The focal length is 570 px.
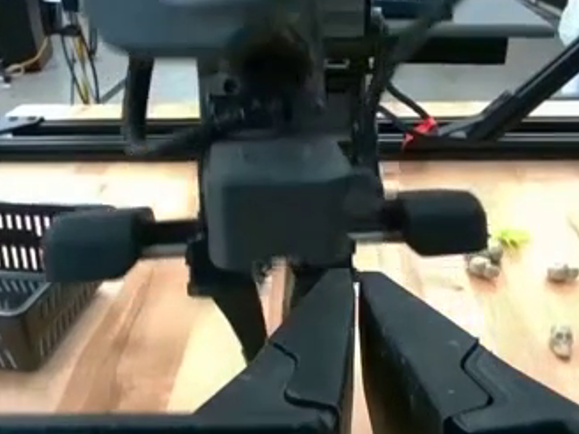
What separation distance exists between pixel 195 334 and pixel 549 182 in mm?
340

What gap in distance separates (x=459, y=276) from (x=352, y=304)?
311mm

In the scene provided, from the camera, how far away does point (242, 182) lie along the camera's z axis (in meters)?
0.182

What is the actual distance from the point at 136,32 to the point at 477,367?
136mm

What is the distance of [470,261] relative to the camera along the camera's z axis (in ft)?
1.269

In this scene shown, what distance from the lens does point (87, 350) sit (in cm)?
33.2

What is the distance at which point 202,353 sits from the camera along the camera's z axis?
325mm

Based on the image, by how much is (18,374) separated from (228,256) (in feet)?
0.625

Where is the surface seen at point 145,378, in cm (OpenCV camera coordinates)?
(-7.7, 8.6, 31.0)

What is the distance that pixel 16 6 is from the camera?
346.0cm

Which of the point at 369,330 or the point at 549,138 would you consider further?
the point at 549,138

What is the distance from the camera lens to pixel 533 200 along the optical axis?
18.46 inches

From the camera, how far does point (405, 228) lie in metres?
0.245

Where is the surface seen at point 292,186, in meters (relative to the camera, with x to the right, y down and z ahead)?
(0.001, -0.010, 0.183)

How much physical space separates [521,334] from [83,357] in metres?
0.250

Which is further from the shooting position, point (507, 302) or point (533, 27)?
point (533, 27)

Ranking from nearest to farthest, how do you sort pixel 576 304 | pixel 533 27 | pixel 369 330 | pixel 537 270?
1. pixel 369 330
2. pixel 576 304
3. pixel 537 270
4. pixel 533 27

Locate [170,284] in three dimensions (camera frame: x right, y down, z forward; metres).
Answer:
(-0.079, 0.045, 0.384)

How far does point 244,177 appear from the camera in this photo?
7.18 inches

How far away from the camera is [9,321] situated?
0.284 metres

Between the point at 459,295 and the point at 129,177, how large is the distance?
31.7 cm

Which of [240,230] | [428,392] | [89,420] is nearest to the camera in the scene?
[89,420]
